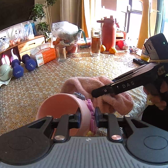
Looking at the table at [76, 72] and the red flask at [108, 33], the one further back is the red flask.
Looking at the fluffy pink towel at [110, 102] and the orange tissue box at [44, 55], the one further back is the orange tissue box.
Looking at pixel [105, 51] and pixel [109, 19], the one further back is pixel [105, 51].
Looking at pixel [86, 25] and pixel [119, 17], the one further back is pixel [119, 17].
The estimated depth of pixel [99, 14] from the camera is 1.433 metres.
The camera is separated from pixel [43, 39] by 1.428 metres.
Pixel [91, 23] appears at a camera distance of 1.442 metres.
